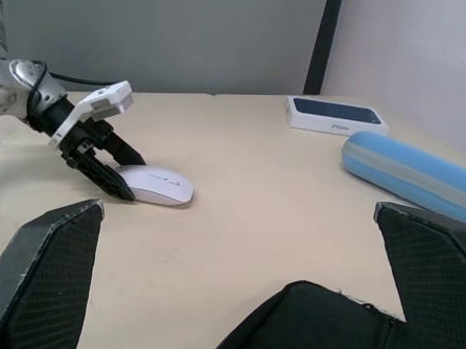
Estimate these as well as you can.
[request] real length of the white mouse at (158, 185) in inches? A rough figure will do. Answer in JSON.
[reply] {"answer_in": 3}
